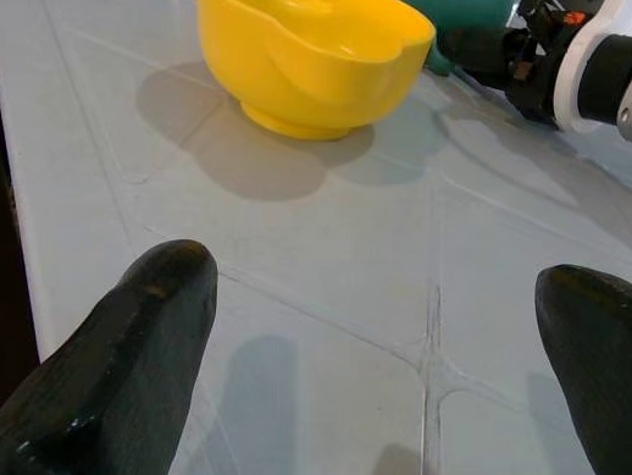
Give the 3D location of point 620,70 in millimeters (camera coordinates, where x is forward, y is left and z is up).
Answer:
(246, -157, 87)

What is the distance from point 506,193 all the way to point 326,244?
0.11m

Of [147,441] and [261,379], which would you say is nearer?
[147,441]

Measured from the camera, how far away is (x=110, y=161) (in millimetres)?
192

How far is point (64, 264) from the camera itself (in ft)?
0.49

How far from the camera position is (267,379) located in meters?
0.13

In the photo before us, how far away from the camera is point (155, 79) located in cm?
25.0

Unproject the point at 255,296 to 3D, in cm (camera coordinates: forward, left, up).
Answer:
(15.6, 1.9, -1.8)

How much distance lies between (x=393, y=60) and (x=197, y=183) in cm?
9.1

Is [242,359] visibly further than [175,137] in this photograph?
No

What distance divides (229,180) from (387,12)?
13.2 cm

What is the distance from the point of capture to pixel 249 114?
0.795ft

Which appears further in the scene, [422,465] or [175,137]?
[175,137]

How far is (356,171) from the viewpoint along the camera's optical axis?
22.8 centimetres

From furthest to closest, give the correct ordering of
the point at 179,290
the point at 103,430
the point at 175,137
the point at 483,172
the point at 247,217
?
the point at 483,172 → the point at 175,137 → the point at 247,217 → the point at 179,290 → the point at 103,430

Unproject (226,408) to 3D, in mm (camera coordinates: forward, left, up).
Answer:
(125, 22, -43)

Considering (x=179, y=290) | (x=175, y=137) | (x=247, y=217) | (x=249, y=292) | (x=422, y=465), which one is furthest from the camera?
(x=175, y=137)

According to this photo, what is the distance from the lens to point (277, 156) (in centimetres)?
22.3

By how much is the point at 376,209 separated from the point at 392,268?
36 mm

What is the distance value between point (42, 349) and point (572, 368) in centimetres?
13.1

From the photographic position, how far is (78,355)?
0.07m

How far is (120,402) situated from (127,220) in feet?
0.39

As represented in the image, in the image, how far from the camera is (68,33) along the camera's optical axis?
26.6 centimetres
